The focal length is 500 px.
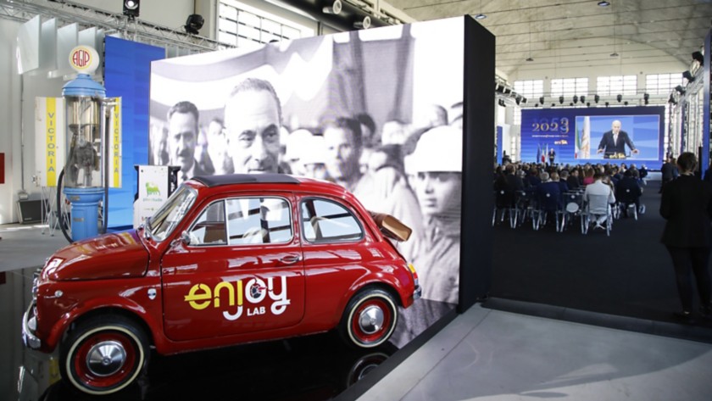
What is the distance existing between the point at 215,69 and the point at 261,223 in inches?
159

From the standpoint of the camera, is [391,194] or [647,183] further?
[647,183]

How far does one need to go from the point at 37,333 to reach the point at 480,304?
12.8 ft

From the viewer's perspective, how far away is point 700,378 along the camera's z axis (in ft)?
11.6

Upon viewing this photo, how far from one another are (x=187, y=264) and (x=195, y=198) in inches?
17.3

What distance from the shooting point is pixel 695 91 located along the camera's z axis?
20.0m

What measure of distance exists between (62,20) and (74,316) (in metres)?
9.56

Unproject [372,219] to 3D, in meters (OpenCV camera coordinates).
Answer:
(0.13, 0.14, 3.89)

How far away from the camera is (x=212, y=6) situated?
13.4 m

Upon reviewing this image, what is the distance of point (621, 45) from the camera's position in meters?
29.2

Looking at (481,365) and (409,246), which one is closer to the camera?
(481,365)

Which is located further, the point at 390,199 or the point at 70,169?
the point at 70,169

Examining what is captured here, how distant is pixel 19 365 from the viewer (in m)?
3.17

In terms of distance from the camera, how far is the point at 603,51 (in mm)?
30125

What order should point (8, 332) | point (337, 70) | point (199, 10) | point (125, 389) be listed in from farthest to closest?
point (199, 10)
point (337, 70)
point (8, 332)
point (125, 389)

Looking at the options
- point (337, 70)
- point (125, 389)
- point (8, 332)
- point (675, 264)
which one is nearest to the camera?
point (125, 389)

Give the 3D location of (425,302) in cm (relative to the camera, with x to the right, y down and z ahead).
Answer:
(68, 100, 496)

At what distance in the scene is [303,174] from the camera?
577cm

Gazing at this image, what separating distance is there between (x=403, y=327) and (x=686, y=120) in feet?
75.7

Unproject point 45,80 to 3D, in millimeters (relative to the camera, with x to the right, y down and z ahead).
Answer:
(-6554, -2522, 10648)

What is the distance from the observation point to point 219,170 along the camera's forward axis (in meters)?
6.58

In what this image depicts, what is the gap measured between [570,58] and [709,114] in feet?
74.9

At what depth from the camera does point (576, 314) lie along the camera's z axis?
15.9 feet
